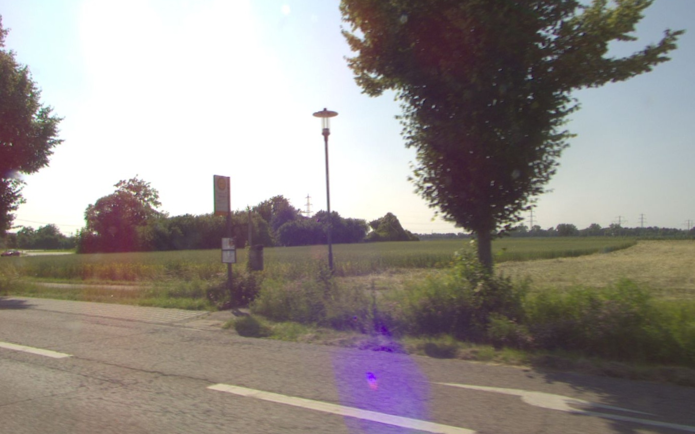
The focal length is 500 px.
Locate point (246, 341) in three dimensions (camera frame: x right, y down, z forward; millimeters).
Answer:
(-1813, 2145, 8851)

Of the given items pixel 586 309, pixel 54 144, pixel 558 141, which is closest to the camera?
pixel 586 309

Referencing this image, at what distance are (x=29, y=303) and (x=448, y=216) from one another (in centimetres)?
1265

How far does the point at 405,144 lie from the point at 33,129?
55.1ft

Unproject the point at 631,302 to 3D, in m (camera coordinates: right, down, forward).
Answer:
(4.87, 1.41, 8.79)

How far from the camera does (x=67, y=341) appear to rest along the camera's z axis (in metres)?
8.40

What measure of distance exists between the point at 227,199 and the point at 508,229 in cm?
707

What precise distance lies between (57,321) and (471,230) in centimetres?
913

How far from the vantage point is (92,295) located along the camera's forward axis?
1591 centimetres

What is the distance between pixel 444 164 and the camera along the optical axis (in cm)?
969

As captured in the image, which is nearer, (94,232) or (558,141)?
(558,141)

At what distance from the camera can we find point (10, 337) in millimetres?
8679

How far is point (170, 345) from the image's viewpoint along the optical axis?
323 inches

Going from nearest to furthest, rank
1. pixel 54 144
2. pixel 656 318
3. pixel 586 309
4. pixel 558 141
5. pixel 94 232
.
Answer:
pixel 656 318 → pixel 586 309 → pixel 558 141 → pixel 54 144 → pixel 94 232

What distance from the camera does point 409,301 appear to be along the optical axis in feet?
33.3

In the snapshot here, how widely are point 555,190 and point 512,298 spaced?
2.19 m

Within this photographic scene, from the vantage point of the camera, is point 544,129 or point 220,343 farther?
point 544,129

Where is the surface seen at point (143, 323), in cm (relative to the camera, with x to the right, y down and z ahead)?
(-458, 229, 1100)

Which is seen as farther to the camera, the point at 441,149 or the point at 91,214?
the point at 91,214

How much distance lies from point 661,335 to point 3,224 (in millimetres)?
22309

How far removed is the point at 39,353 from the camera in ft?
23.8

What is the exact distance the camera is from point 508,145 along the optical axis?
9899 millimetres

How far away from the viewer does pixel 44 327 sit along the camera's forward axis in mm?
10006
